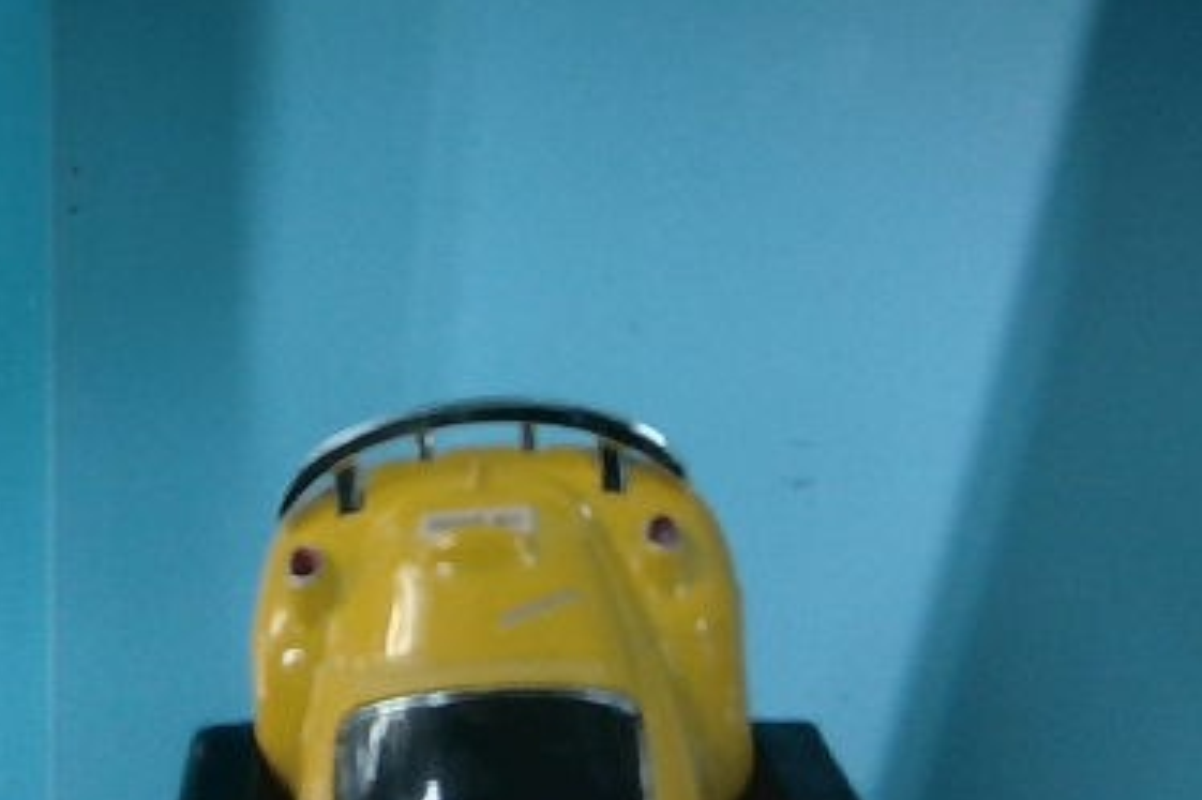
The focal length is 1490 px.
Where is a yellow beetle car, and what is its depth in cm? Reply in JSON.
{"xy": [502, 718], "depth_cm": 12.5}
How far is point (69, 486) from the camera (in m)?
0.28
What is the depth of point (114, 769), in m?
0.30
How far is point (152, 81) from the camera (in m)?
0.24
